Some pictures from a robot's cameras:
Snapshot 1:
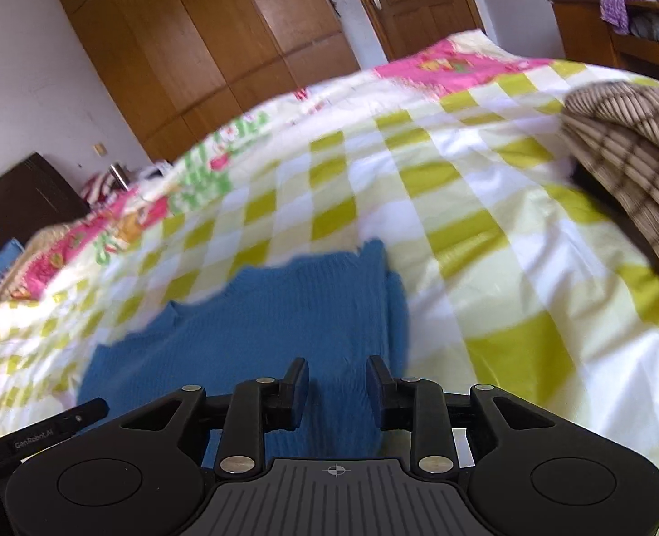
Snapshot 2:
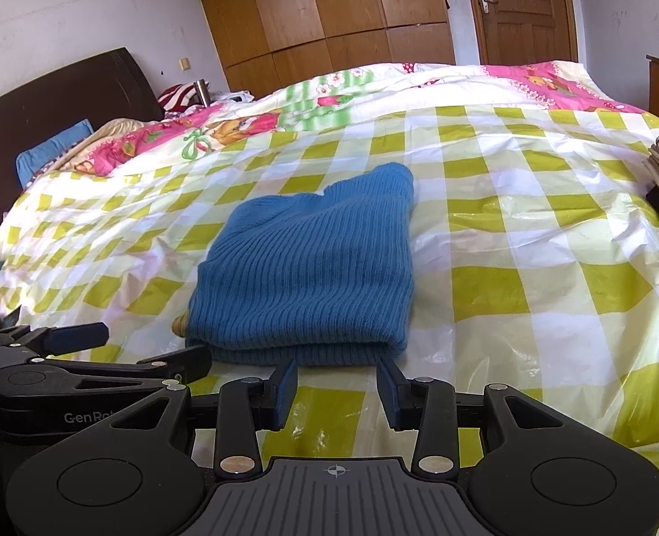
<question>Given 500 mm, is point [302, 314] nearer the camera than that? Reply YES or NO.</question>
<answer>YES</answer>
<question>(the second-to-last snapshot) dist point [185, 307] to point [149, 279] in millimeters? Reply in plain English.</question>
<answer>That's roughly 167 mm.</answer>
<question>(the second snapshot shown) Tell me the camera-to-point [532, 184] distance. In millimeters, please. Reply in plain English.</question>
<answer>321 mm or so.</answer>
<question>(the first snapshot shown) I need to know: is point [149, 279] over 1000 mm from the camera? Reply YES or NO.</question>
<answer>NO</answer>
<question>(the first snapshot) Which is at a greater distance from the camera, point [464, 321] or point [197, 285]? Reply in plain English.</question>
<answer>It would be point [197, 285].</answer>
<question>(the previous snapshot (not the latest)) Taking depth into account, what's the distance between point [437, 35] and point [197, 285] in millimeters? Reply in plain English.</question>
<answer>My estimate is 2834 mm.</answer>
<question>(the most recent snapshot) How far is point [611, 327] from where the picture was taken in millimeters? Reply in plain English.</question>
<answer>About 168 mm.</answer>
